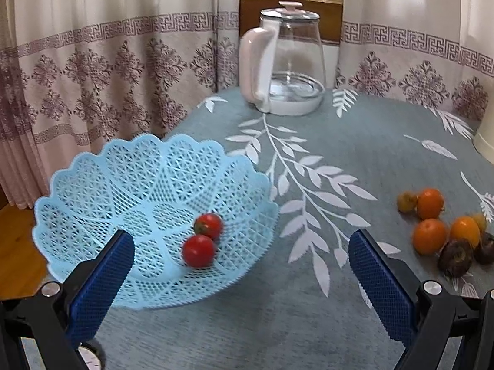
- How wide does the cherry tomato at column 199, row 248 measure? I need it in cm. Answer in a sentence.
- The cherry tomato at column 199, row 248 has a width of 2.8 cm.
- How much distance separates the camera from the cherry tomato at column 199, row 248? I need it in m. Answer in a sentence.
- The camera sees the cherry tomato at column 199, row 248 at a depth of 0.213 m.
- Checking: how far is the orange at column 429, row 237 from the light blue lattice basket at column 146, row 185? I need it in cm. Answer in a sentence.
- Between the orange at column 429, row 237 and the light blue lattice basket at column 146, row 185, the distance is 31.2 cm.
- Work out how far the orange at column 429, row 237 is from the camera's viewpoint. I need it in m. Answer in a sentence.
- In this image, the depth of the orange at column 429, row 237 is roughly 0.209 m.
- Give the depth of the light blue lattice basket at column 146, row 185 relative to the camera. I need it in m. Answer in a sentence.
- The distance between the lens and the light blue lattice basket at column 146, row 185 is 0.294 m.
